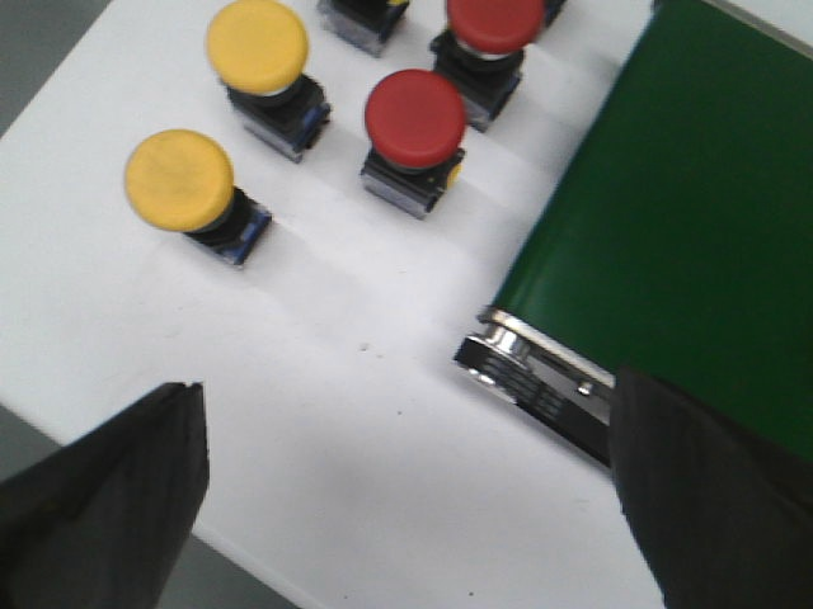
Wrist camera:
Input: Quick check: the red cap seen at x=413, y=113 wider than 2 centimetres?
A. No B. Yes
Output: B
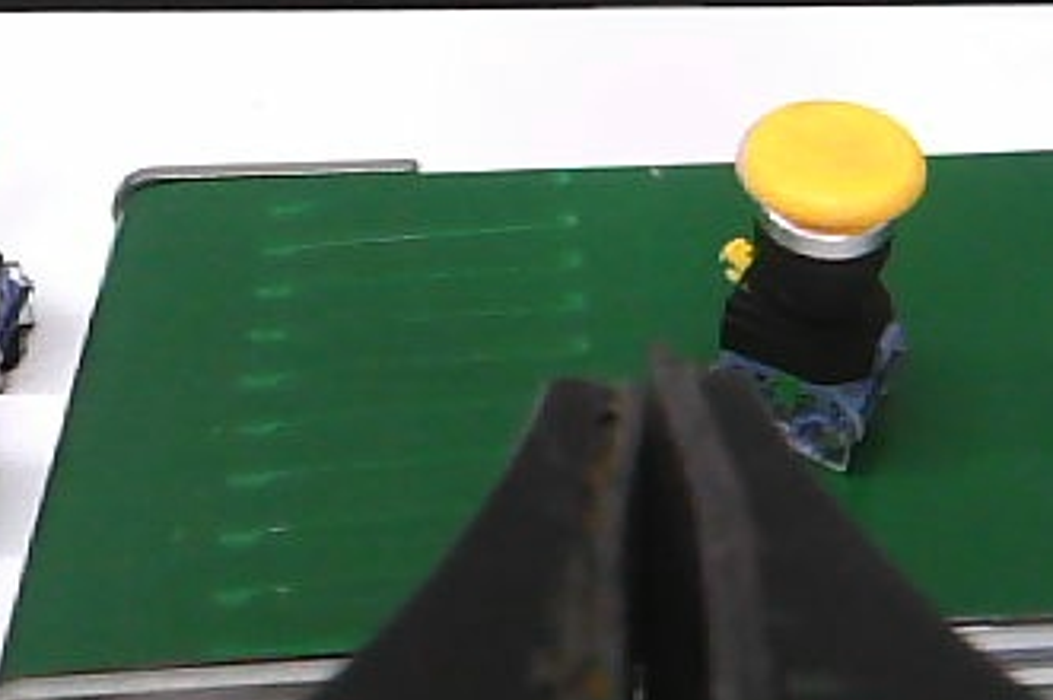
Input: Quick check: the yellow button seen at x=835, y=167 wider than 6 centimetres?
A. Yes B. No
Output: B
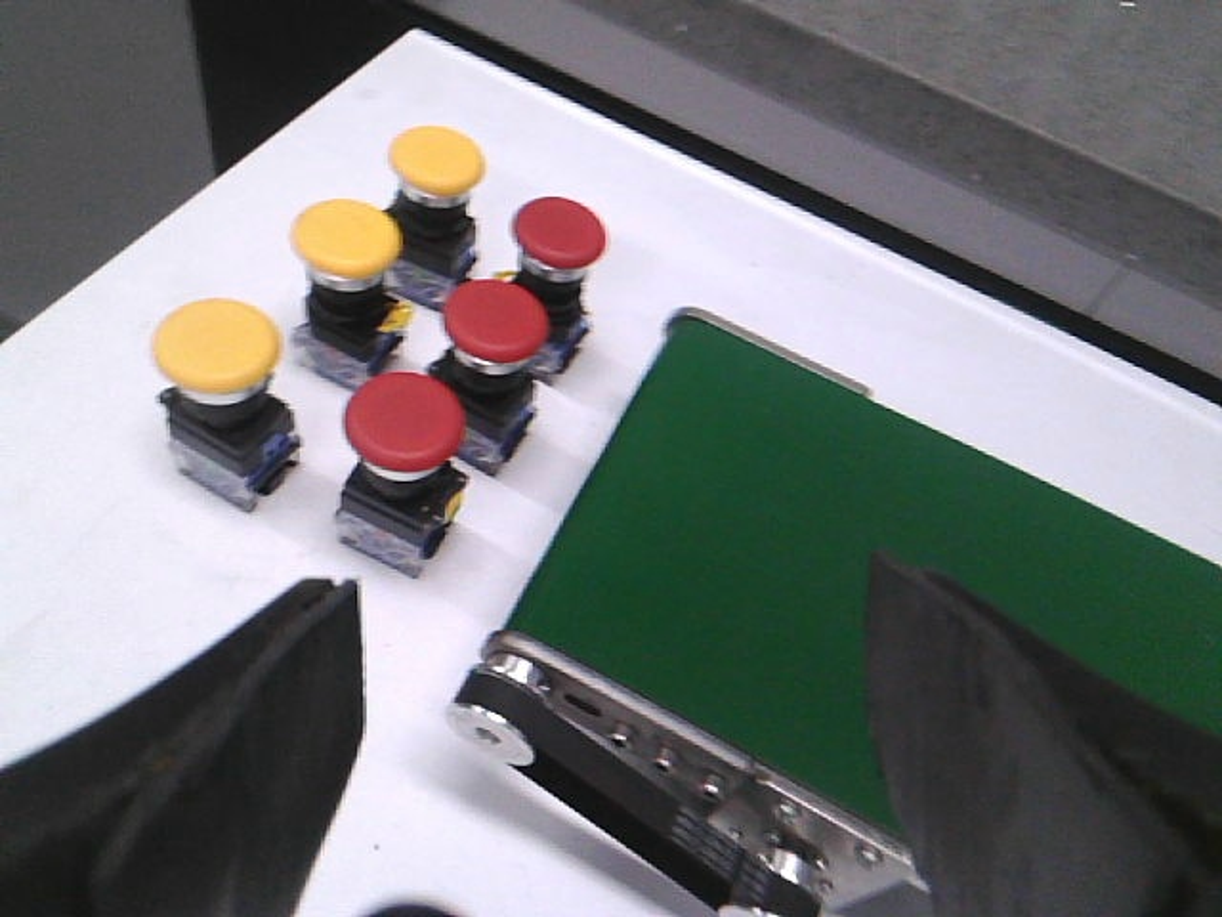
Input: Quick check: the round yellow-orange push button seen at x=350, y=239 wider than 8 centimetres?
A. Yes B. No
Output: B
